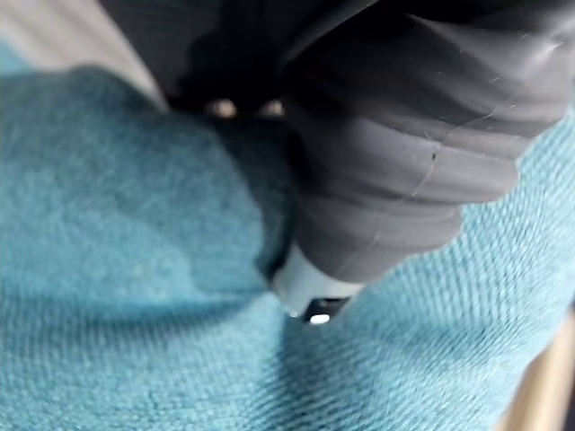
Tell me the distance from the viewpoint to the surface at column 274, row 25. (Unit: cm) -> Approx. 8.4 centimeters.
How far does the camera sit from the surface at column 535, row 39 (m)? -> Approx. 0.081 meters.
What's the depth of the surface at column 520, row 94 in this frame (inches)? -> Approx. 3.4 inches.
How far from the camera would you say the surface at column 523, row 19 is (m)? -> Approx. 0.079 meters.
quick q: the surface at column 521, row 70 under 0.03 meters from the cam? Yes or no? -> No.
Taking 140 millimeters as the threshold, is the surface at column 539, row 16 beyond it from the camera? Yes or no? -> No.
